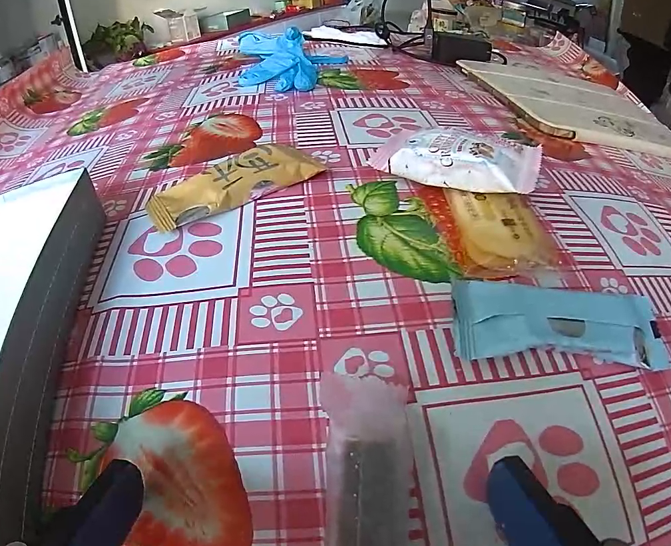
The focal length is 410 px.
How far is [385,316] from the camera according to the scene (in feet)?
0.494

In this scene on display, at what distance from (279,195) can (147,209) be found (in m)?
0.070

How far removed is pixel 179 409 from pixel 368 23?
3829 millimetres

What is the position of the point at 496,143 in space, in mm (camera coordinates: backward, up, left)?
(-191, 69, -81)

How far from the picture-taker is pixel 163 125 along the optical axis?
0.997 feet

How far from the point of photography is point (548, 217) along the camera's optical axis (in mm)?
201

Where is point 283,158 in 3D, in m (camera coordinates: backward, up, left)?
(-0.212, 0.062, 0.027)

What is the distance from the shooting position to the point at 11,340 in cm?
10.2

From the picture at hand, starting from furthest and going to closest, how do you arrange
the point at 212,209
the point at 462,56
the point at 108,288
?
the point at 462,56 → the point at 212,209 → the point at 108,288

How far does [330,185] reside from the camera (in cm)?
21.7

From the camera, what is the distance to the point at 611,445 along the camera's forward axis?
0.109m

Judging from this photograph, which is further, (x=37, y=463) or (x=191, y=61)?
(x=191, y=61)

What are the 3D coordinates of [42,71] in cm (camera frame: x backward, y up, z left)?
(-41.3, 30.6, 39.1)

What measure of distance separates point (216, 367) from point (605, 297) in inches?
5.98

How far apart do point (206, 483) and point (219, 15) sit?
104.36 inches

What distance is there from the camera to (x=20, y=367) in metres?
0.105

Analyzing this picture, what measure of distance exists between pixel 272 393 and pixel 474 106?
29.8cm

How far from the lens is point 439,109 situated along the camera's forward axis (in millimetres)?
310

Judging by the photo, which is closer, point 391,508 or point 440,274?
point 391,508

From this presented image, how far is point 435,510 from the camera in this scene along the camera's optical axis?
0.099 m

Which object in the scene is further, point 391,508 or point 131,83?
point 131,83

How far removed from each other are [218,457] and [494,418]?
3.49 inches

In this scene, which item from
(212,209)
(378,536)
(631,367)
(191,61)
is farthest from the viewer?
(191,61)
